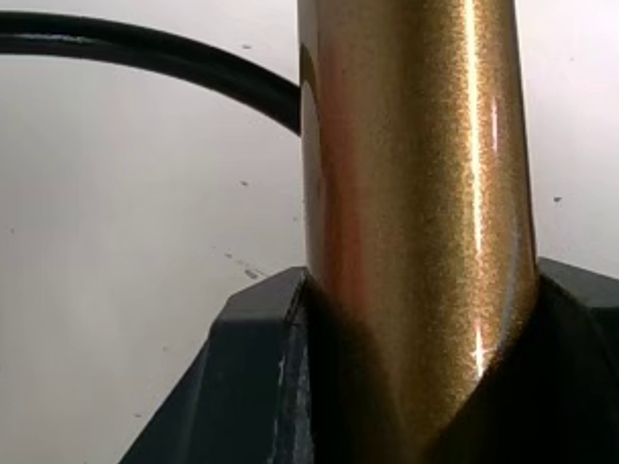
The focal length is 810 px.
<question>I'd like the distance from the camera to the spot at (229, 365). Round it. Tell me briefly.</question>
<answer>Measured from the camera, the spot at (229, 365) is 7 cm away.</answer>
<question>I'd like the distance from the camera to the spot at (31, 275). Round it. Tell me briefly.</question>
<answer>Measured from the camera, the spot at (31, 275) is 22 cm away.</answer>
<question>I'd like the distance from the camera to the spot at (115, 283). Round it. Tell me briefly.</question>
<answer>Measured from the camera, the spot at (115, 283) is 22 cm away.</answer>
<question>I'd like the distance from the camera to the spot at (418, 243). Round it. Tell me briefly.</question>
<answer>Measured from the camera, the spot at (418, 243) is 8 cm away.</answer>
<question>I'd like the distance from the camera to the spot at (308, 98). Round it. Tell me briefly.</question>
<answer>Measured from the camera, the spot at (308, 98) is 9 cm away.</answer>
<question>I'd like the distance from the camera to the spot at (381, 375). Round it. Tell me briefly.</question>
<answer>Measured from the camera, the spot at (381, 375) is 8 cm away.</answer>
